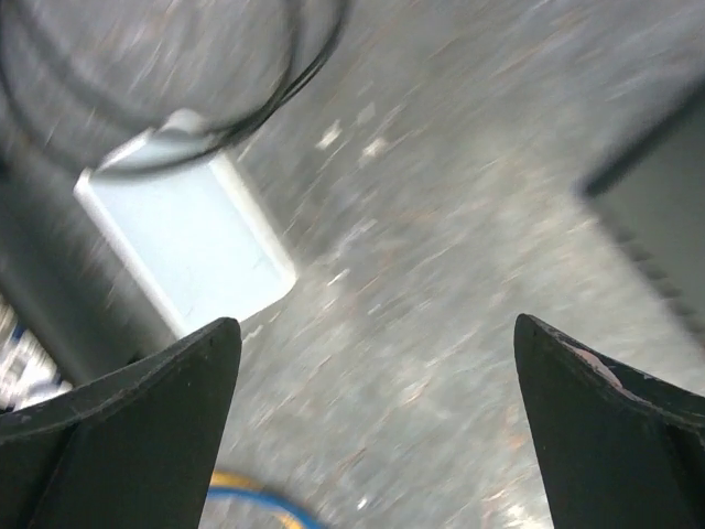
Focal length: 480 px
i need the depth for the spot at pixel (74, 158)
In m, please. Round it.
The camera is 0.26 m from the spot at pixel (74, 158).

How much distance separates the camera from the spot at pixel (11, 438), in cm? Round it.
Roughly 6 cm from the viewpoint.

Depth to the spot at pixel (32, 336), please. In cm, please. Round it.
That's 23 cm.

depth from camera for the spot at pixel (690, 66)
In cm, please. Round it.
It's about 24 cm away.

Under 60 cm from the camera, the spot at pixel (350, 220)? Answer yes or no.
Yes.

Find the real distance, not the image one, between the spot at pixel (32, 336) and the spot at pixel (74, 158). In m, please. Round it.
Looks like 0.10 m.

